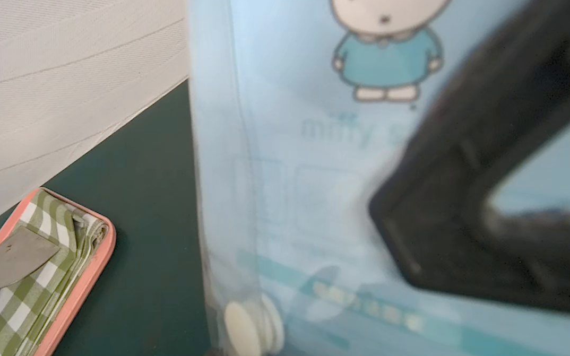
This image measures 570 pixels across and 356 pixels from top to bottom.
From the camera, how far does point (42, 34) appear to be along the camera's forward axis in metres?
0.377

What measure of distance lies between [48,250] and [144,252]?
0.141 meters

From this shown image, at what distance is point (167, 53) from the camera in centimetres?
46.2

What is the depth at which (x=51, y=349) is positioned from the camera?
31.1 cm

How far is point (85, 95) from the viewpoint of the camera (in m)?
0.442

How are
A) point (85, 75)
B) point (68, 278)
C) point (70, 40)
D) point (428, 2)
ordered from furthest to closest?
point (85, 75) → point (70, 40) → point (68, 278) → point (428, 2)

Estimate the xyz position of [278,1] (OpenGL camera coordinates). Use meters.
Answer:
(-0.002, 0.032, -0.069)

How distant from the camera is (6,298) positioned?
1.202ft

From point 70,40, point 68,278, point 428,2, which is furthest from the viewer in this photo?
point 70,40

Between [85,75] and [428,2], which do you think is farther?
[85,75]

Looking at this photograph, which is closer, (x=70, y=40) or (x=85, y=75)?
(x=70, y=40)

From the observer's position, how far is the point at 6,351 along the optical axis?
32.2cm

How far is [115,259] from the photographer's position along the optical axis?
0.353m

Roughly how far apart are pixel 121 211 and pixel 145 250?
7.0 centimetres

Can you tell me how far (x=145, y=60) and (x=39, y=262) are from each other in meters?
0.271

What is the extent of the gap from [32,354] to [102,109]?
0.293m

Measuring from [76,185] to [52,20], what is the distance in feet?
0.650

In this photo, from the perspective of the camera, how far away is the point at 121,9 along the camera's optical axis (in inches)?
15.91

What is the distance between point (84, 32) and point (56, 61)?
0.167 ft

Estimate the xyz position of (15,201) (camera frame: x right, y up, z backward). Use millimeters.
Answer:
(-409, -34, -481)

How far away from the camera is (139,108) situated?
48.7 centimetres

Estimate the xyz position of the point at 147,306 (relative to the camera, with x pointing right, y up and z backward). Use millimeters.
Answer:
(-127, -110, -310)

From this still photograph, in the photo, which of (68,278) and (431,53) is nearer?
(431,53)
